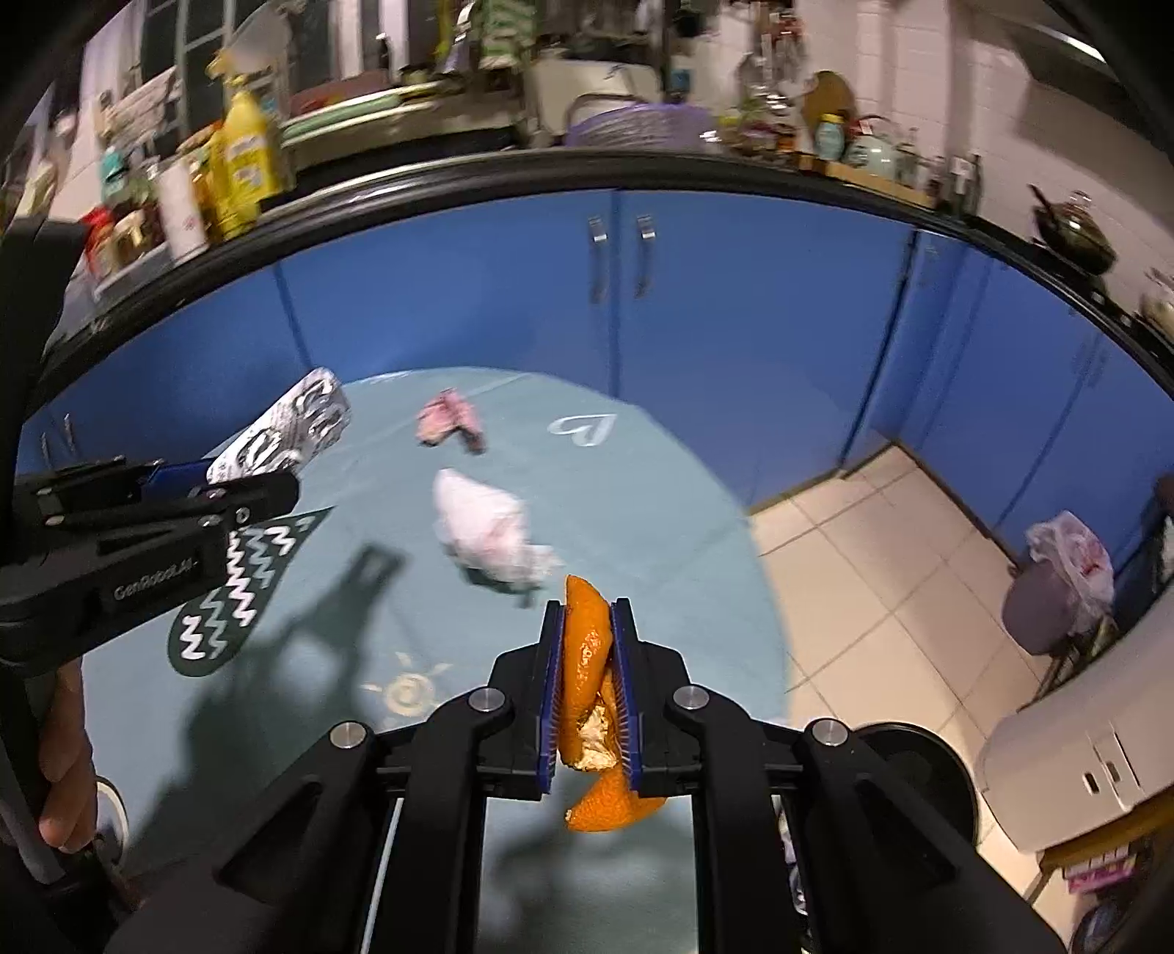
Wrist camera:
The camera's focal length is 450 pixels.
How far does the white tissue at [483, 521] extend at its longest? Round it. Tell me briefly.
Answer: Around 8 cm, longest side.
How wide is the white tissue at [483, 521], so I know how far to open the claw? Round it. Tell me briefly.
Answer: 4 cm wide.
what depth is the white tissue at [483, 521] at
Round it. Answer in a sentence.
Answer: The white tissue at [483, 521] sits about 23 cm away.
